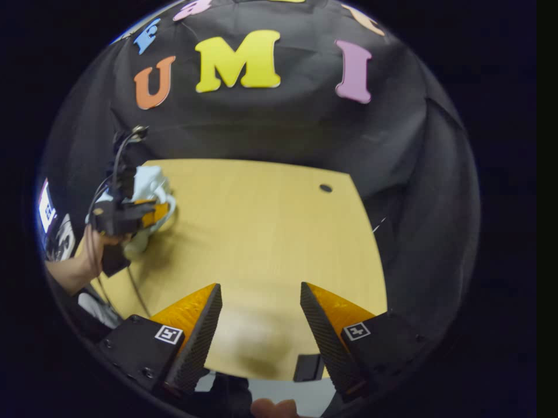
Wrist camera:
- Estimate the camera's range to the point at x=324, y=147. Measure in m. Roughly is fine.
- ~0.73 m.
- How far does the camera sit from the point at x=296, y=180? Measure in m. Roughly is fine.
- ~0.71 m.
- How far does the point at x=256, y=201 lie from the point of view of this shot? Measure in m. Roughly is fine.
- ~0.60 m.
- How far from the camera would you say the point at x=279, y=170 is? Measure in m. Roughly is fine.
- ~0.76 m.
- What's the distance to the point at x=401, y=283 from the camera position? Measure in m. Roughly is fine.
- ~0.77 m.
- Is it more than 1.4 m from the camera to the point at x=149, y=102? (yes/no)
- No.
